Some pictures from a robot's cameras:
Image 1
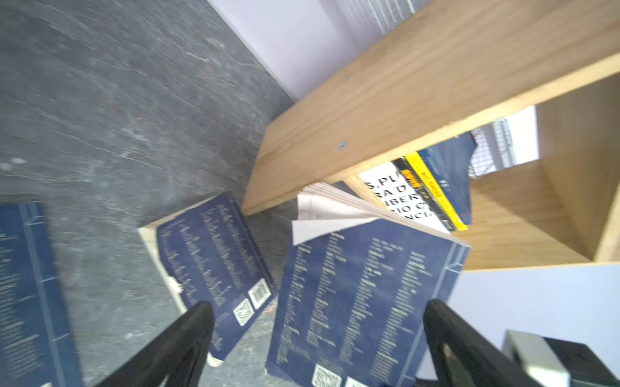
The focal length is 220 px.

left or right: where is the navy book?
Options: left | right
left
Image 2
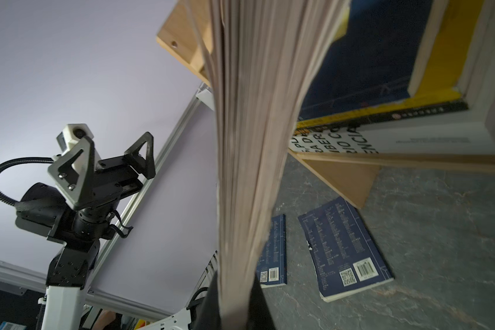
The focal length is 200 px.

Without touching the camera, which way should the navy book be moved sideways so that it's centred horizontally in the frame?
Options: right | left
left
